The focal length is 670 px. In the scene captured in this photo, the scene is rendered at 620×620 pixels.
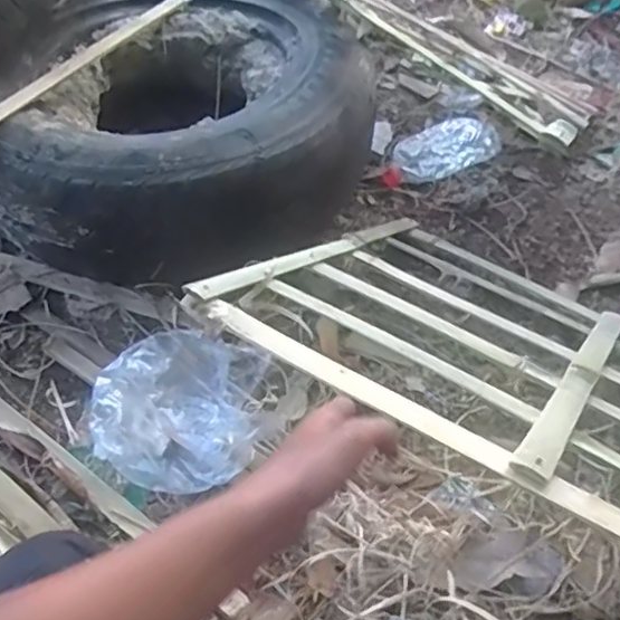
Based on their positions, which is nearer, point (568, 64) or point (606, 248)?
point (606, 248)

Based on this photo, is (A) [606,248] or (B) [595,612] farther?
(A) [606,248]

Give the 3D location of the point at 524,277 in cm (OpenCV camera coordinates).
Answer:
(28.9, -4.2, 94.9)

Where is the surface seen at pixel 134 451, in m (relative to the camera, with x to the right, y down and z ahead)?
(-0.190, 0.153, 0.697)

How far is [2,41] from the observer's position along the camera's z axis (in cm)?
84.4

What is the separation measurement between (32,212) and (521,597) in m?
0.672

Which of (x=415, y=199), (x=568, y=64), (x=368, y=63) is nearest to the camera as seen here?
(x=368, y=63)

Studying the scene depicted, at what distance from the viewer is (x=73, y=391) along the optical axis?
78.4 centimetres

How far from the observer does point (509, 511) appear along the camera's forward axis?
27.60 inches

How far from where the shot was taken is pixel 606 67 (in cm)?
131.0

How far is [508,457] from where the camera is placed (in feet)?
1.482

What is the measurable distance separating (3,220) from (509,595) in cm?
72.3

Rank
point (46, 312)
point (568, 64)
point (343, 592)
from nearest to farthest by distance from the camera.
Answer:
point (343, 592), point (46, 312), point (568, 64)

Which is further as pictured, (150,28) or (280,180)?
(150,28)

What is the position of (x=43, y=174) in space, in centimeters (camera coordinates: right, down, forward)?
(-30.7, -15.4, 74.7)

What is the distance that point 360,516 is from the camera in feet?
2.241

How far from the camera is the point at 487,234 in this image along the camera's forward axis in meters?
1.001

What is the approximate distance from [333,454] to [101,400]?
358 mm

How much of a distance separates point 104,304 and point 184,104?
0.391 meters

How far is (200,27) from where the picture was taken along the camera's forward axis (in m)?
1.037

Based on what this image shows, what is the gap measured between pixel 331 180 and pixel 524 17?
0.821 m

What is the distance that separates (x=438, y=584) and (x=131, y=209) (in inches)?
19.59

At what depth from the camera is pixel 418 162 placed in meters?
1.052
